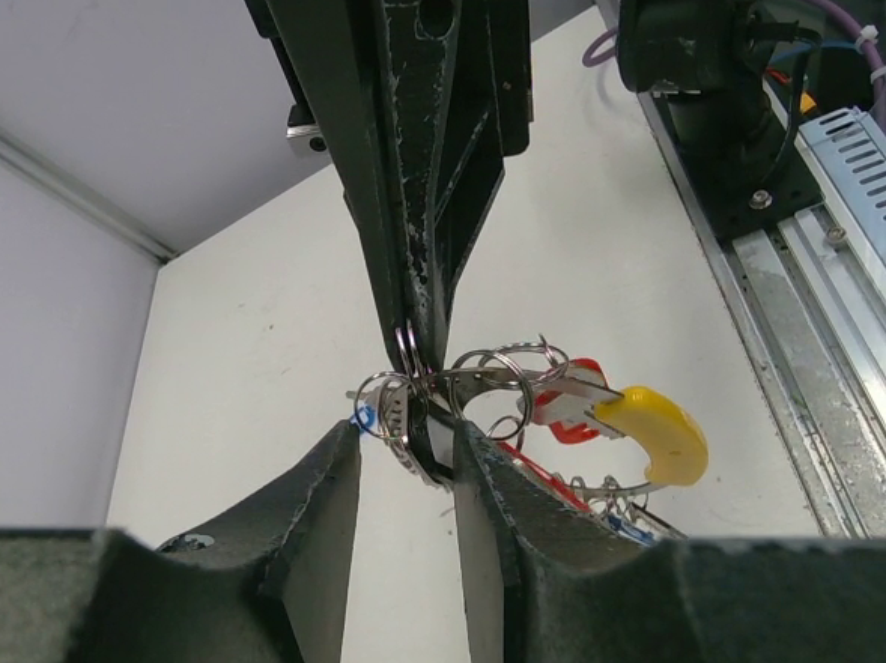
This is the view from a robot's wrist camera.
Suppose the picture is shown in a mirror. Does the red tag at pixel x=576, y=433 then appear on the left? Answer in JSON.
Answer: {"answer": "yes"}
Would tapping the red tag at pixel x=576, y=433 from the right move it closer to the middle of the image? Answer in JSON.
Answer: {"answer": "yes"}
